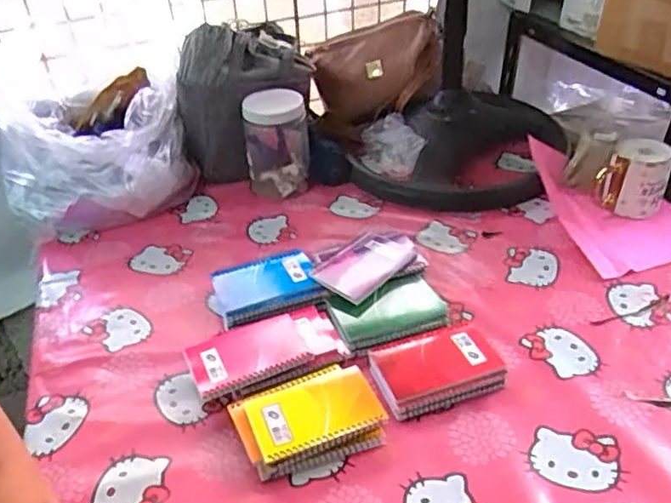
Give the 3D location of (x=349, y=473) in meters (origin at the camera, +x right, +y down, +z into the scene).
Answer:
(0.014, 0.220, 0.606)

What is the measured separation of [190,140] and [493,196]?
1.679ft

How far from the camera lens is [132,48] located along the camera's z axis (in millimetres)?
1037

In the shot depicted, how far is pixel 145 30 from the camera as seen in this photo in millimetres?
1035

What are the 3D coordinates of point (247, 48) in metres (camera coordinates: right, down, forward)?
(-0.140, -0.319, 0.976)

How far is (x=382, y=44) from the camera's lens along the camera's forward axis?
1083 mm

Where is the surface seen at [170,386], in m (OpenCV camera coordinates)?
(-0.190, 0.156, 0.703)

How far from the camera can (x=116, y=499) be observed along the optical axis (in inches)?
23.33

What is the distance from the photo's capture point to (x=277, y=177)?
1.01 metres

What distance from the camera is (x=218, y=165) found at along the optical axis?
1039 mm

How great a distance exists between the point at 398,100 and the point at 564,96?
64.9cm

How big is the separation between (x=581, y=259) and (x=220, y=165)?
584 millimetres

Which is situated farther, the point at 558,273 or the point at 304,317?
the point at 558,273

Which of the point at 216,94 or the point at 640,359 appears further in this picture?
the point at 216,94

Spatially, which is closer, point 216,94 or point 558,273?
point 558,273

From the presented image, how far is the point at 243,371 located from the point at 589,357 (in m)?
0.39

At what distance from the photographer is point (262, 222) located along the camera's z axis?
3.132 ft

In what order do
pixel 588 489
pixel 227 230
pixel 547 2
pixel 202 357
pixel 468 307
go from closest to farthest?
pixel 588 489, pixel 202 357, pixel 468 307, pixel 227 230, pixel 547 2

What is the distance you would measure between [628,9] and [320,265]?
0.60 m

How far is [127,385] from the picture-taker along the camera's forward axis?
708mm

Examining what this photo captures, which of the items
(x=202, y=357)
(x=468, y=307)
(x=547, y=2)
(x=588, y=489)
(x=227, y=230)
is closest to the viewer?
(x=588, y=489)

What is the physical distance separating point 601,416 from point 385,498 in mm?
246

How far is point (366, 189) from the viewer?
40.38 inches
